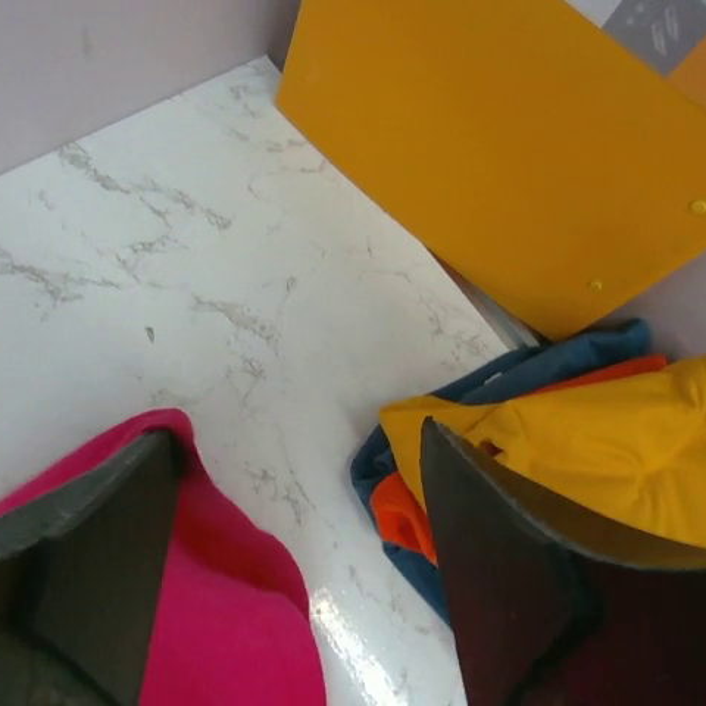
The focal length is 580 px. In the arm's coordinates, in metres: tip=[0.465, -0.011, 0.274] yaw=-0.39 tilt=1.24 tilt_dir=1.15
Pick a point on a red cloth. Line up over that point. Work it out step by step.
Red cloth: pixel (231, 639)
Where the gripper would land: (269, 522)
Error right in the picture ≈ -0.022 m
Error up in the picture ≈ -0.068 m
Picture right, in the arm's axes = (cos(yaw), sin(yaw)) = (cos(-0.39), sin(-0.39)) = (0.925, -0.380)
Picture up, in the arm's axes = (-sin(yaw), cos(yaw)) = (0.380, 0.925)
Move = error right × picture right + error up × picture up = -0.022 × (0.925, -0.380) + (-0.068) × (0.380, 0.925) = (-0.046, -0.055) m
Target = tip + move = (0.465, -0.011) + (-0.046, -0.055) = (0.419, -0.066) m
Distance to move = √((-0.046)² + (-0.055)²) = 0.072 m
Lined up already (within 0.02 m)? 0.072 ≥ 0.02, so no
